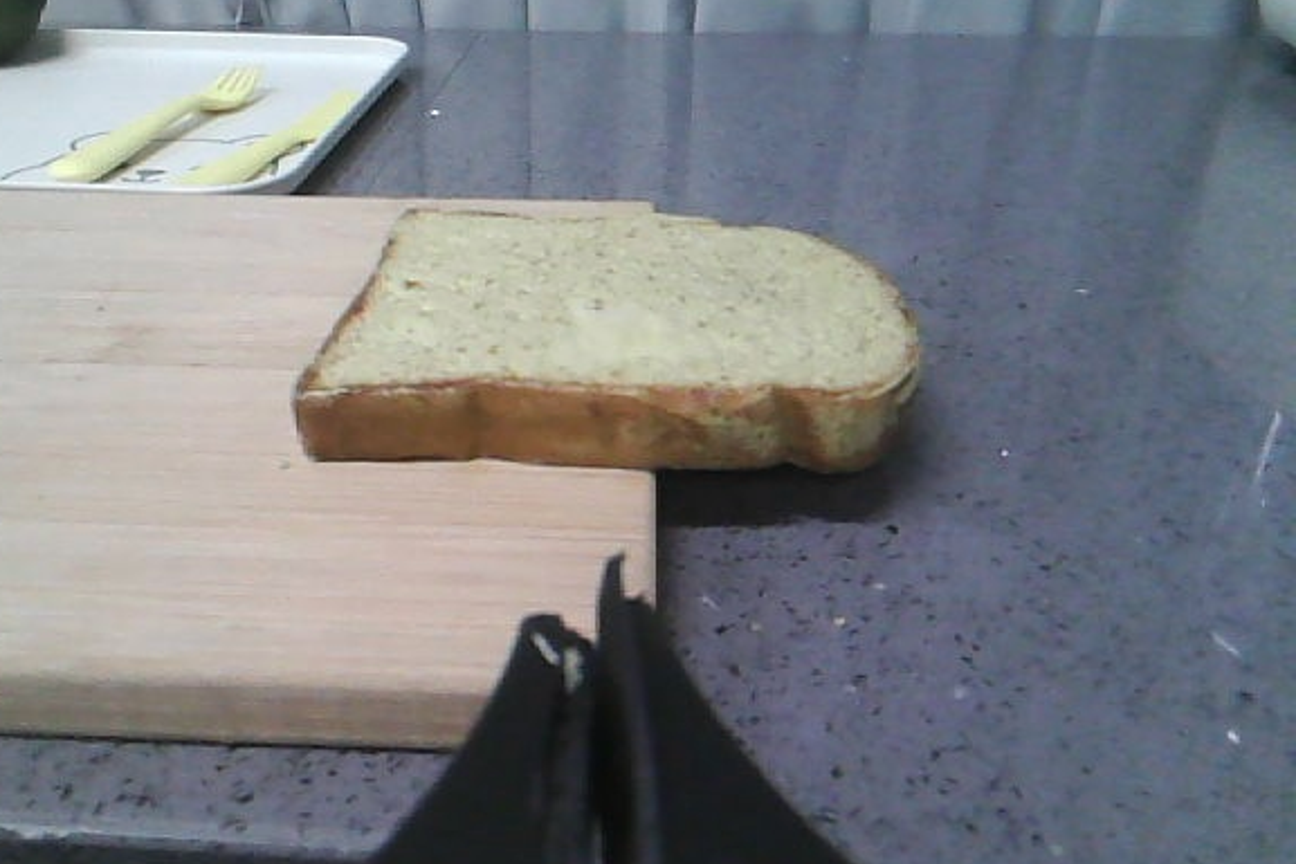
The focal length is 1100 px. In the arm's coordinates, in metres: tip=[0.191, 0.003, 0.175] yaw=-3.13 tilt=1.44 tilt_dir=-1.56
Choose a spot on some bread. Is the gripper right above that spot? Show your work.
Bread: pixel (609, 339)
Going straight down, the gripper lands: below the picture
Error right in the picture ~ 0.005 m
Error up in the picture ~ 0.151 m
Picture right, in the arm's axes = (cos(yaw), sin(yaw)) = (cos(-3.13), sin(-3.13)) = (-1.000, -0.012)
Picture up, in the arm's axes = (-sin(yaw), cos(yaw)) = (0.012, -1.000)
Move = error right * picture right + error up * picture up = 0.005 * (-1.000, -0.012) + 0.151 * (0.012, -1.000) = (-0.003, -0.151) m
Target = tip + move = (0.191, 0.003) + (-0.003, -0.151) = (0.188, -0.148) m
Distance to move = sqrt((-0.003)**2 + (-0.151)**2) = 0.151 m
Lined up (within 0.02 m)? 0.151 >= 0.02, so no
